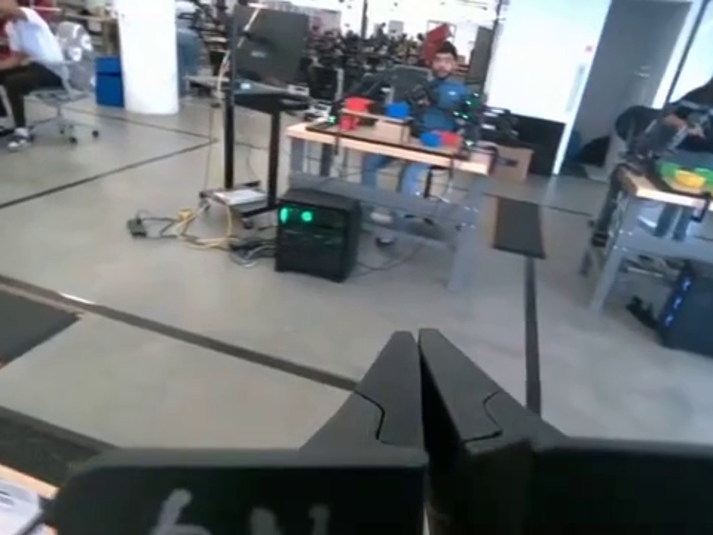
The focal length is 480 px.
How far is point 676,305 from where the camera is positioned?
2710 mm

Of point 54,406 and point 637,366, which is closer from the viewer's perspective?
point 54,406

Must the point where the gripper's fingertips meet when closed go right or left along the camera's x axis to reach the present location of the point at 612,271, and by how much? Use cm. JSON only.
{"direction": "right", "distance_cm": 161.0}

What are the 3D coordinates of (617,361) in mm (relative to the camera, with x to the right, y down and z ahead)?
(1429, 517, 2593)

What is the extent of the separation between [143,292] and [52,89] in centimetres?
340.7

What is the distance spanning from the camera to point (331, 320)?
266.3 centimetres

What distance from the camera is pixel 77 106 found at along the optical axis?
20.735ft

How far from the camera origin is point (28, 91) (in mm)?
4735

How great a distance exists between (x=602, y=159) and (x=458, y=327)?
15.315 feet

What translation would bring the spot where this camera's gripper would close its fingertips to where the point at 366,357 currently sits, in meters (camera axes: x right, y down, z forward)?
(0.038, 0.431, 2.294)

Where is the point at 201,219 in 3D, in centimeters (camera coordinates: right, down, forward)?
(-118.8, -37.0, 369.1)

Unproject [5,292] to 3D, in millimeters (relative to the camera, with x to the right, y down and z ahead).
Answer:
(-1892, 132, 2578)

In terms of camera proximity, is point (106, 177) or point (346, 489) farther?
point (106, 177)

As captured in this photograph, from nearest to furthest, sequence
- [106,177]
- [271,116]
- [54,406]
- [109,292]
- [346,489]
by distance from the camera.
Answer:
[346,489]
[54,406]
[109,292]
[271,116]
[106,177]

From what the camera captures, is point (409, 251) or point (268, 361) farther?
point (409, 251)

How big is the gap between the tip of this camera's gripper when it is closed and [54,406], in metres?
2.216

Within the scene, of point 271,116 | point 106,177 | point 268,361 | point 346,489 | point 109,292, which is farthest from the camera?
point 106,177

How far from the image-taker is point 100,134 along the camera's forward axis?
553.1 cm

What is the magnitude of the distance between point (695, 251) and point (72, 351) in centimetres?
338.5

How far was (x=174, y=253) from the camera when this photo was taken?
3172mm

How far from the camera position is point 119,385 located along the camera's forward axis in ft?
6.656

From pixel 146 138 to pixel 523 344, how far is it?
4.843 m

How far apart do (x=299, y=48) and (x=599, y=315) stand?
266.3 centimetres

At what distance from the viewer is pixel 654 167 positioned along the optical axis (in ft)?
9.749

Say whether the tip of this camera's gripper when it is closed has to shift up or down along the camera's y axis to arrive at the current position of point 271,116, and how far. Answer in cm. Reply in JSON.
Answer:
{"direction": "up", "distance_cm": 110.1}

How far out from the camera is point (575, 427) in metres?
2.103

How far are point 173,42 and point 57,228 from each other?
3718 millimetres
